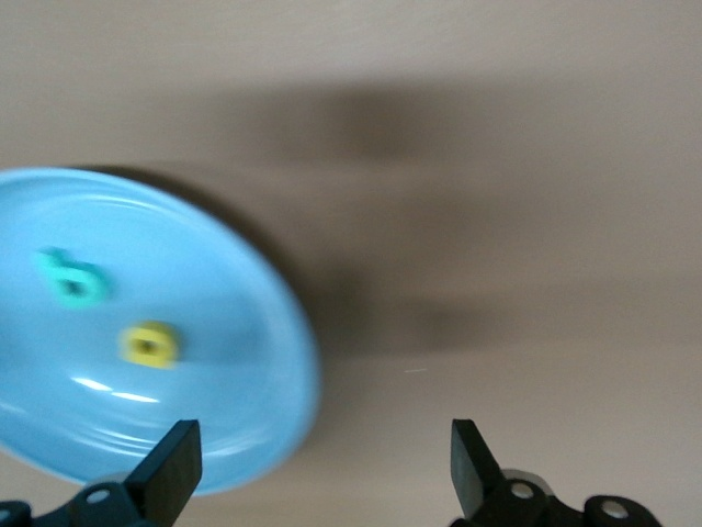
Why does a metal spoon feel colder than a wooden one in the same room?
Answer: Metal conducts heat away from your hand faster than wood does.
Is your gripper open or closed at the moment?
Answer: Your gripper is open, with a wide gap between its two fingers.
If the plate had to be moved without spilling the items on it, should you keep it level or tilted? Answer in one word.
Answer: Level
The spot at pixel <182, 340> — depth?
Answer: Measured from the camera, the spot at pixel <182, 340> is 8.8 in away.
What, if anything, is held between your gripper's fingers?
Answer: Nothing is held between your gripper's fingers.
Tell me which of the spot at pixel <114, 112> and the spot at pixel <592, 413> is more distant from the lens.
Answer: Of the two, the spot at pixel <114, 112> and the spot at pixel <592, 413>, the farther is the spot at pixel <592, 413>.
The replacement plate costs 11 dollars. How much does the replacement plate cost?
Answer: 11 dollars
